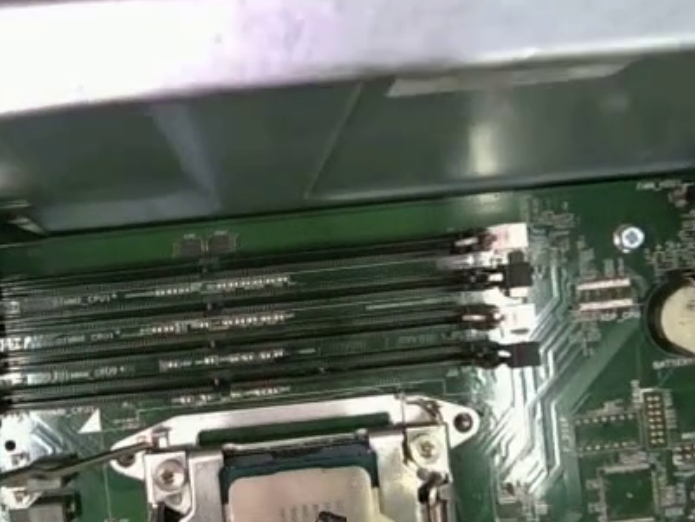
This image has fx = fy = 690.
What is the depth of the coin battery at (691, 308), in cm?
19.6
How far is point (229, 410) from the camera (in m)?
0.192
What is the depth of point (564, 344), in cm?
19.4
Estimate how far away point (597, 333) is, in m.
0.194
